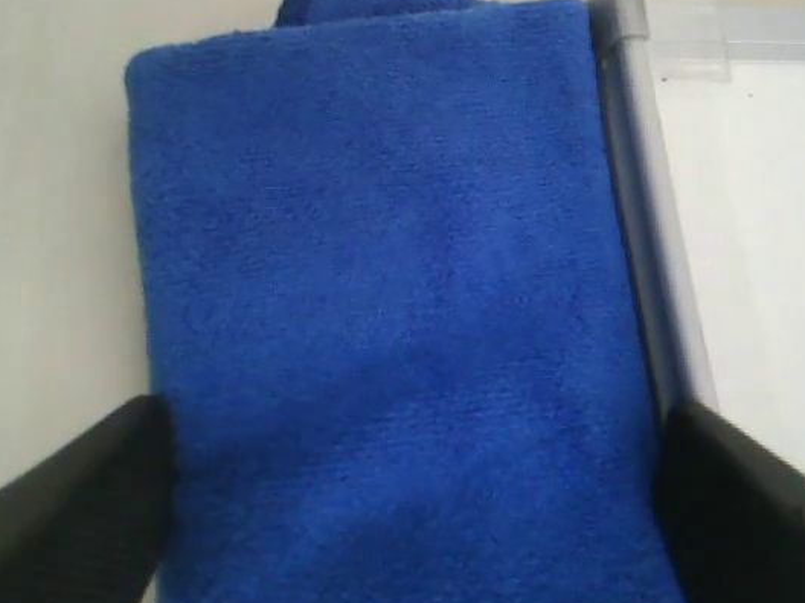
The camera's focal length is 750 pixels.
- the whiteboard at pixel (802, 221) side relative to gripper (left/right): right
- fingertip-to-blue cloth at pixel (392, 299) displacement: left by 0 inches / up by 1 inch / forward by 0 inches
